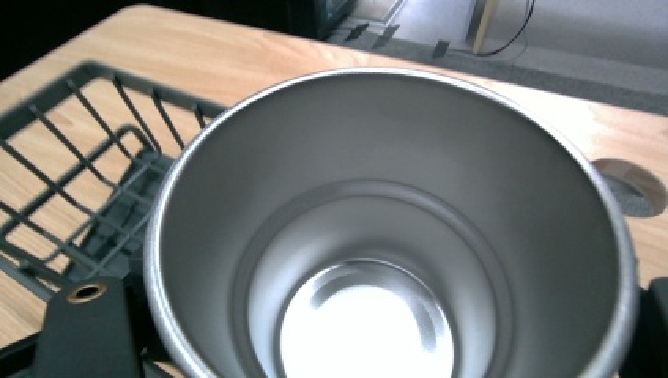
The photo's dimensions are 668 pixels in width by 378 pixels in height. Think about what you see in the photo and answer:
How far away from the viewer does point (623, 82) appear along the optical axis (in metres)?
1.236

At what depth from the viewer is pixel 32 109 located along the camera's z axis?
0.155m

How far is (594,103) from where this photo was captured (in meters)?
0.273

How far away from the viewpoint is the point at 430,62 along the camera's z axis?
137.5 centimetres

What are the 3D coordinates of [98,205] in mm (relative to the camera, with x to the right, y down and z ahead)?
(-170, 12, 246)

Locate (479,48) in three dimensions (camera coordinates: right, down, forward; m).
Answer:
(0.592, -0.569, 1.379)

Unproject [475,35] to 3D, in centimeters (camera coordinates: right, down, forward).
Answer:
(59.9, -64.8, 144.0)

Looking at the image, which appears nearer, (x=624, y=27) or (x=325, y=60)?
(x=325, y=60)

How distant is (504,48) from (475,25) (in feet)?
0.509

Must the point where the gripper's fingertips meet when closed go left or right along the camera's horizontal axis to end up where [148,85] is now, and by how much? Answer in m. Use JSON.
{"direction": "left", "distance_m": 0.095}

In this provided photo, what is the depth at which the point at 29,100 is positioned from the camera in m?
0.155

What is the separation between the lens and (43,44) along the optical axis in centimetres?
83.8

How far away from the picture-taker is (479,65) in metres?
1.345

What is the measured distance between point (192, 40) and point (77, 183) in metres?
0.200

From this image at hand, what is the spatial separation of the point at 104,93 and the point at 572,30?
5.755 feet

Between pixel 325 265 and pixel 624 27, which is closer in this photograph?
pixel 325 265

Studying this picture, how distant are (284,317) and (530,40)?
5.551ft

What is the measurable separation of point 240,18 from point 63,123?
105.9cm

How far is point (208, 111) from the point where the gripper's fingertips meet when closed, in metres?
0.083

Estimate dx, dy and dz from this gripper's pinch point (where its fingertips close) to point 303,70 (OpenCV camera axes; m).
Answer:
(-0.038, -0.121, 0.217)

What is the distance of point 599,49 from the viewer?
135.4 cm

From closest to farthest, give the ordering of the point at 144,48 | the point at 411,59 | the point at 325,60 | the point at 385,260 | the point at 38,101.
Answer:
the point at 385,260, the point at 38,101, the point at 325,60, the point at 144,48, the point at 411,59

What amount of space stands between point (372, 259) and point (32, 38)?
42.76 inches

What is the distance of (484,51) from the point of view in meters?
1.399

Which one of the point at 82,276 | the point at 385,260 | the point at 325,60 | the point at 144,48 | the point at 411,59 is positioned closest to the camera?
the point at 385,260

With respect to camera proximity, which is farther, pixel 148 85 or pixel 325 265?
pixel 148 85

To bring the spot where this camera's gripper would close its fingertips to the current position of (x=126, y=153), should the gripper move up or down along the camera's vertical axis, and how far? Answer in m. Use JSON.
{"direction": "up", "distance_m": 0.028}
